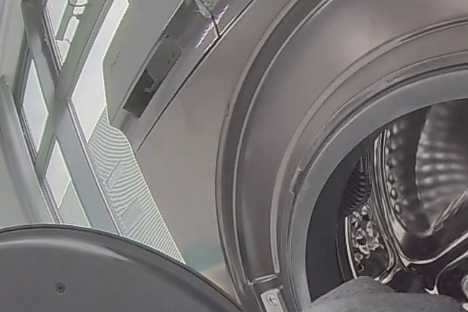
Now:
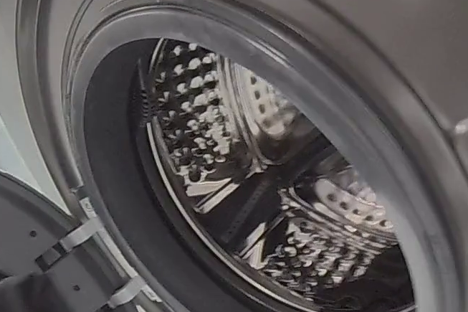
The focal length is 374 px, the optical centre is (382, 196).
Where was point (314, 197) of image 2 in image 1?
[462, 296]
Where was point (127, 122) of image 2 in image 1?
[339, 207]
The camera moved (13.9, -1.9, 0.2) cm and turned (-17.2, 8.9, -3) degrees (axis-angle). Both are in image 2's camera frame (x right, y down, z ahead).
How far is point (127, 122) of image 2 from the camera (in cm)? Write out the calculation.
Same point in image 1: (339, 207)
Lens distortion: too large to triangulate
Depth by eye: about 27.8 cm
